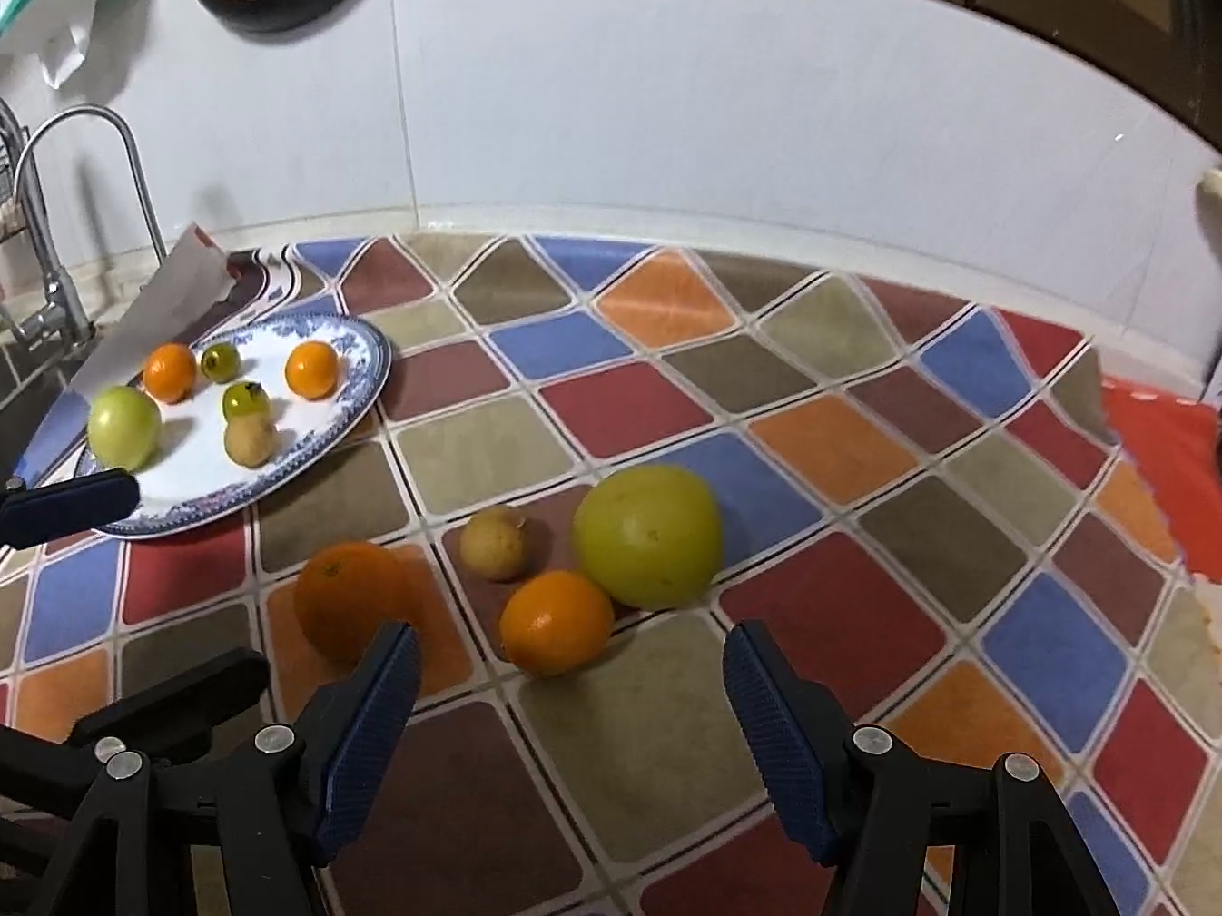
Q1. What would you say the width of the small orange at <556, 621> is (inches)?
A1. 1.3 in.

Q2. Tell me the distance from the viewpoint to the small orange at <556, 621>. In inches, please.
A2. 6.3 in.

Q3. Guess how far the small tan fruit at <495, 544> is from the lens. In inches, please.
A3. 7.5 in.

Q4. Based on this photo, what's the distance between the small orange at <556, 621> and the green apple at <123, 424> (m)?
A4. 0.260 m.

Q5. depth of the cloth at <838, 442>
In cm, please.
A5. 25.7 cm.

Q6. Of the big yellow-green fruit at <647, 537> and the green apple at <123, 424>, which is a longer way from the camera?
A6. The green apple.

